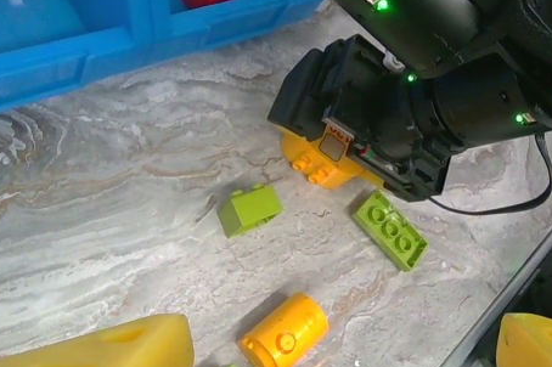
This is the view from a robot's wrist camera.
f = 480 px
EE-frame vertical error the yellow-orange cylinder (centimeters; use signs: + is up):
-14.9
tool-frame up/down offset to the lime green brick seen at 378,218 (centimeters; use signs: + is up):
-13.5
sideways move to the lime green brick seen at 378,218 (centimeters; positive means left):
-2.9
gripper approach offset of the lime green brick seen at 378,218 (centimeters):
25.9
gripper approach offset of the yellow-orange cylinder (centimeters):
14.0
